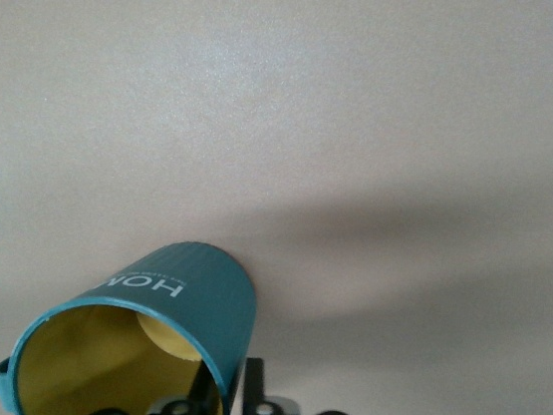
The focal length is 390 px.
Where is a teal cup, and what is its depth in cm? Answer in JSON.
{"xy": [125, 346], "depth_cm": 20.2}
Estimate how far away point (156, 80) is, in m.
0.202
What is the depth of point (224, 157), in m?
0.205
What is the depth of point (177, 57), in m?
0.198
